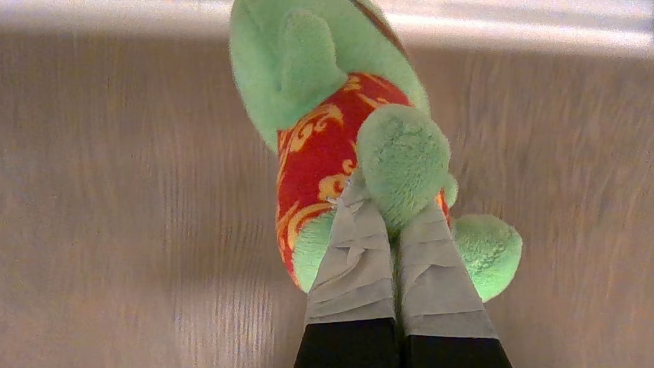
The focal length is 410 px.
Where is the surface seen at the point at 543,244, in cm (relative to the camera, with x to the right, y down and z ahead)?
(36.6, 10.2, 67.9)

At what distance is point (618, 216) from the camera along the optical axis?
71.5 cm

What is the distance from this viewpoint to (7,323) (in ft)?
1.525

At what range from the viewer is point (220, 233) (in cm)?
51.4

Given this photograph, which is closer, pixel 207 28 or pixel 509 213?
pixel 207 28

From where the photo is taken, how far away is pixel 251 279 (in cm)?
53.8

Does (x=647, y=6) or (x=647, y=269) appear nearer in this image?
(x=647, y=6)

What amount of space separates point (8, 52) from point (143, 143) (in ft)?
0.470

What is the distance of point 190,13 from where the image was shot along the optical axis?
1.333 ft

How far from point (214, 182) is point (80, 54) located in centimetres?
18.5

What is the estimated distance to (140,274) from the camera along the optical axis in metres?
0.495

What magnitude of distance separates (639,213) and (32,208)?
928 mm

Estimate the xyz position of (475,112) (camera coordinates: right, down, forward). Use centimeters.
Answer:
(21.3, -10.2, 58.8)

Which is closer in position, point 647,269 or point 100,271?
point 100,271

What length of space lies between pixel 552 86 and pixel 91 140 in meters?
0.624

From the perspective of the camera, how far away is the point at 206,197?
19.68 inches

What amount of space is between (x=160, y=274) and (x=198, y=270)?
0.143ft

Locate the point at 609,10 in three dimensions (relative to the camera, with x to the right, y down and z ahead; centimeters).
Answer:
(38.0, -23.4, 54.8)

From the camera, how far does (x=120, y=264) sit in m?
0.486

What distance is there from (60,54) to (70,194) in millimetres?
144

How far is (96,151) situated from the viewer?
17.96 inches
